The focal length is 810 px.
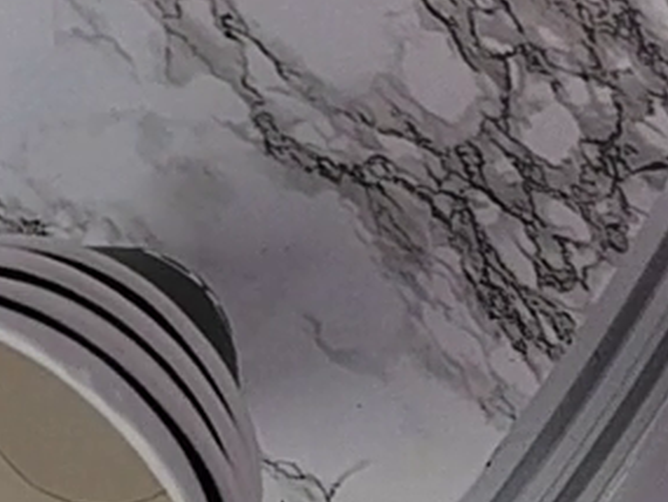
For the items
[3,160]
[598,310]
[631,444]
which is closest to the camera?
[3,160]

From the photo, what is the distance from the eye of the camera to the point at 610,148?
28.3 cm

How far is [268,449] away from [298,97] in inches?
4.76

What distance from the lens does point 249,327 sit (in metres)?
0.273

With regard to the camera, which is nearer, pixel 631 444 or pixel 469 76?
pixel 469 76

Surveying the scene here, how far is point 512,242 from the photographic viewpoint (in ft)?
0.920

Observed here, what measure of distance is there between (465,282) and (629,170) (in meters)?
0.075

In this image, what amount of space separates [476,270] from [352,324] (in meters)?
0.047

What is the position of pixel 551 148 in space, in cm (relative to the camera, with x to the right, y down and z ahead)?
(7.8, -3.5, 28.1)

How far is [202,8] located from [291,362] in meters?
0.125

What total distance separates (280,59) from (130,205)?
0.234ft

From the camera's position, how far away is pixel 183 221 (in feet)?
0.883

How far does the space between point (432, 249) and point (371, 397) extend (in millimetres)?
55

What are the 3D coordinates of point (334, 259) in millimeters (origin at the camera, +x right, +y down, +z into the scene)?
(0, 3, 275)

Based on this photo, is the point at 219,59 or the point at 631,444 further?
the point at 631,444

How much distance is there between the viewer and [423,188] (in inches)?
10.89

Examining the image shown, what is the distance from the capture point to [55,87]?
26.3 centimetres

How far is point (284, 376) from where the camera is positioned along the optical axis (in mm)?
275

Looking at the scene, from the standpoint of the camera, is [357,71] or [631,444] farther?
[631,444]

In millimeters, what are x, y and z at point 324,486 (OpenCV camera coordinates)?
(-2, 83, 278)

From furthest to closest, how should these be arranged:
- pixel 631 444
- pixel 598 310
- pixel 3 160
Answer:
pixel 631 444 → pixel 598 310 → pixel 3 160

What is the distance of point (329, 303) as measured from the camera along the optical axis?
275 millimetres

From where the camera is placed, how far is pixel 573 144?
282 millimetres
